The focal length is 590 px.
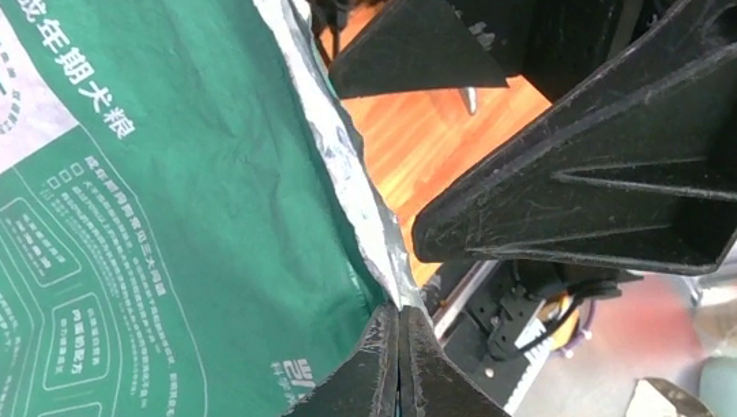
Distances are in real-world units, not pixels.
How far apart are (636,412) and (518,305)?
234 mm

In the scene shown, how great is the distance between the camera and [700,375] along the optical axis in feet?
2.602

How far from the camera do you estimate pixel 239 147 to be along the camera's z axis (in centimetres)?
15.4

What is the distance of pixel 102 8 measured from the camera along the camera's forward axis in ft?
0.511

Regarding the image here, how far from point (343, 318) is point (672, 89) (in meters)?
0.091

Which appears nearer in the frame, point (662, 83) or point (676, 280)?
point (662, 83)

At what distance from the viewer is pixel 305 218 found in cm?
14.6

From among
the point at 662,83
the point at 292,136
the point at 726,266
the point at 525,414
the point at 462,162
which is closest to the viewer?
the point at 662,83

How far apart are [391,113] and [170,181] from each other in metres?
0.471

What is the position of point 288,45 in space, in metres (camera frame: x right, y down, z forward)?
(-0.017, -0.035, 0.133)

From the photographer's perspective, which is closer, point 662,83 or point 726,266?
point 662,83

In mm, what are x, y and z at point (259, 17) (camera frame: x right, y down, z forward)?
(-25, -43, 139)

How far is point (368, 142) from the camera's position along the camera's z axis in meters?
0.598

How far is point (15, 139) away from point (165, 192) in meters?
0.050

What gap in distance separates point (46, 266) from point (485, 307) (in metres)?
0.476

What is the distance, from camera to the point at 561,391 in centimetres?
64.5

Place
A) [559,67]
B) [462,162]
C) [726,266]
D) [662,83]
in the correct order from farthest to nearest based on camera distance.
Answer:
[726,266], [462,162], [559,67], [662,83]

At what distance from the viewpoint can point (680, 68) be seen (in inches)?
4.74

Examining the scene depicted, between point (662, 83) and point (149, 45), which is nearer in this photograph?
point (662, 83)

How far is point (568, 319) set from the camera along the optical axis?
2.192ft

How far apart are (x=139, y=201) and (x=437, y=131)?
0.502 metres

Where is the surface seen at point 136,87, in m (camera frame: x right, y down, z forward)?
(-0.062, -0.032, 0.163)

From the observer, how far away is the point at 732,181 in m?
0.141
